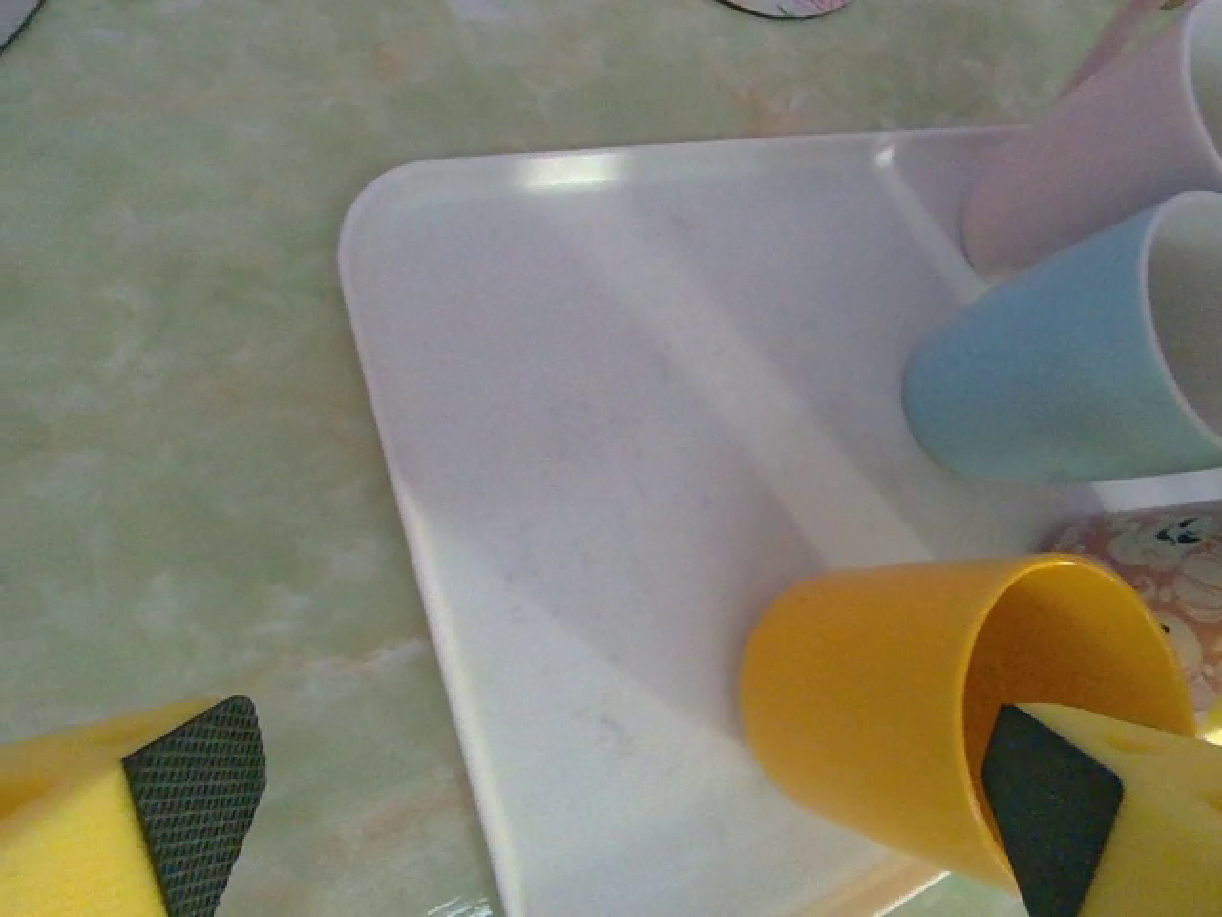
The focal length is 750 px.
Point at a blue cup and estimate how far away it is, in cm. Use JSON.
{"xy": [1079, 373], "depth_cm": 22.1}
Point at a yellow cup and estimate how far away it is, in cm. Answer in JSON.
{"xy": [881, 669], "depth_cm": 18.6}
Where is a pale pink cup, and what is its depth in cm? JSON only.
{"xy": [1131, 142], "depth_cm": 24.7}
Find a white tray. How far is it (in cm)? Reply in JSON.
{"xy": [634, 354], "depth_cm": 25.7}
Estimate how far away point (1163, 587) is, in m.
0.254
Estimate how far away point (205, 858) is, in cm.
8.9
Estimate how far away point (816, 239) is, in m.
0.297
